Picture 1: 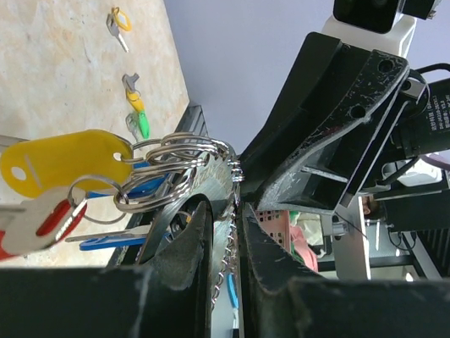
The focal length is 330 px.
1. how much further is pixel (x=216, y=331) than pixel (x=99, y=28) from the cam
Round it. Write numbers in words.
thirty-four centimetres
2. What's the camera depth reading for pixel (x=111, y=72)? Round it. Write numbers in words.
thirty-nine centimetres
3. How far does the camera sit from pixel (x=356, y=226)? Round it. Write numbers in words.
one hundred seven centimetres
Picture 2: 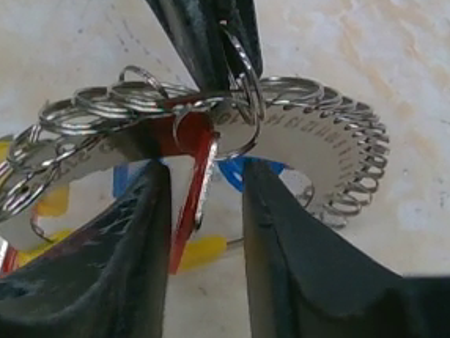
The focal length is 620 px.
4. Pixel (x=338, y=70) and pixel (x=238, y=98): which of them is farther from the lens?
pixel (x=338, y=70)
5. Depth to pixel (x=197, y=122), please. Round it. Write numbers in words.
thirteen centimetres
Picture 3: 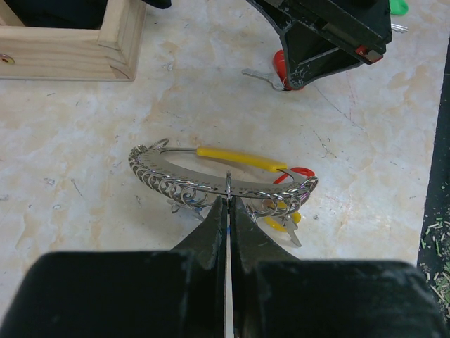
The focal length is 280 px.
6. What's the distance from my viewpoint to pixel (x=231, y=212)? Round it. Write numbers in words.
twelve centimetres
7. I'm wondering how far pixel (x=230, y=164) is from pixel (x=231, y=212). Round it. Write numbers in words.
twelve centimetres
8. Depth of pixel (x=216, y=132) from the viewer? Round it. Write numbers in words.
twenty-five centimetres
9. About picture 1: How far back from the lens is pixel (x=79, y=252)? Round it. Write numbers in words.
thirty centimetres
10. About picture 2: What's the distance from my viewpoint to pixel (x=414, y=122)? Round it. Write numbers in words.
twenty-eight centimetres
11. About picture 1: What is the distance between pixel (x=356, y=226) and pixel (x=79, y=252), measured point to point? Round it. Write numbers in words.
ninety-six centimetres
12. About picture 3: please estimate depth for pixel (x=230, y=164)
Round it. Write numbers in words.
twenty-four centimetres
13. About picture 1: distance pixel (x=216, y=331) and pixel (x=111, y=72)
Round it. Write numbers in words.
fifty-eight centimetres
